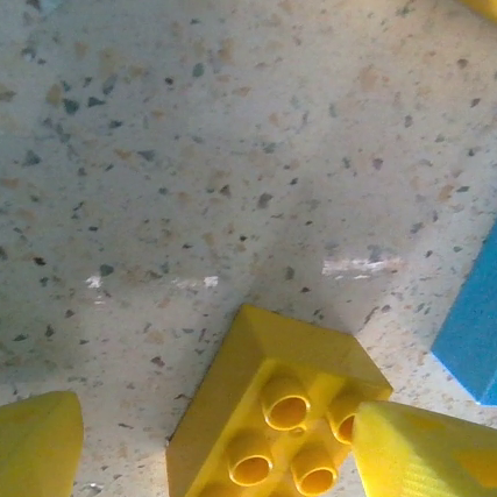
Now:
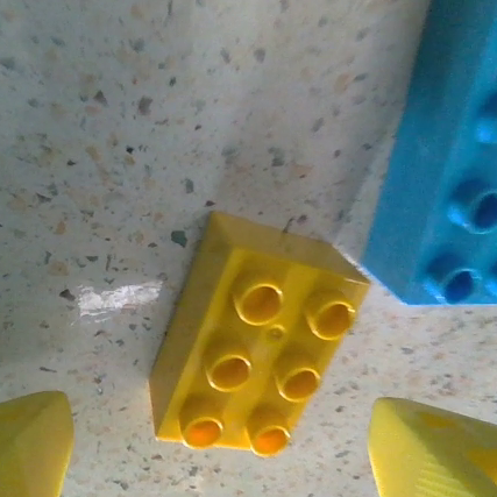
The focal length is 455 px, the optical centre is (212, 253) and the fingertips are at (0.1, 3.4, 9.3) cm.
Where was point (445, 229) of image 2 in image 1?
out of view
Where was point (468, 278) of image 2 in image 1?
out of view
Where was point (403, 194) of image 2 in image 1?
[489, 298]
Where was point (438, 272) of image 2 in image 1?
out of view
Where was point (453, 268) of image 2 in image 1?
out of view
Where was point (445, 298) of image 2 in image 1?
out of view
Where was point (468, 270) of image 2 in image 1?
out of view
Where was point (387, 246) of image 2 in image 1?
[464, 343]
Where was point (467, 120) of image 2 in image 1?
out of view
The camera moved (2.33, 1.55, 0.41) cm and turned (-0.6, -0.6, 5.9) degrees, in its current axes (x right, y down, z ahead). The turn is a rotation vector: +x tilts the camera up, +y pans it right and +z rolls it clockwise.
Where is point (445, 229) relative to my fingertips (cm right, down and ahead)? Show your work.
In image 1: out of view, so can't triangulate
Estimated depth: about 8.9 cm
Right of the camera = (x - centre x) * depth / focal length = (445 - 212) * 8.9 / 455 = 4.6 cm
Down from the camera = (y - centre y) * depth / focal length = (229 - 253) * 8.9 / 455 = -0.5 cm
Offset = (right, down, depth) - fingertips = (4.6, -0.5, 8.9) - (0.1, 3.4, 9.3) = (4.5, -3.9, -0.4) cm
If I closed now, would that point be between the fingertips? no
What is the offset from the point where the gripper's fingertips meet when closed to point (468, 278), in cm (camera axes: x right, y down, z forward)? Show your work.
In image 1: out of view, so can't triangulate
Estimated depth: about 9.2 cm
Right of the camera = (x - centre x) * depth / focal length = (468 - 212) * 9.2 / 455 = 5.2 cm
Down from the camera = (y - centre y) * depth / focal length = (278 - 253) * 9.2 / 455 = 0.5 cm
Offset = (right, down, depth) - fingertips = (5.2, 0.5, 9.2) - (0.1, 3.4, 9.3) = (5.1, -2.9, -0.1) cm
If I closed now, would that point be between the fingertips? no
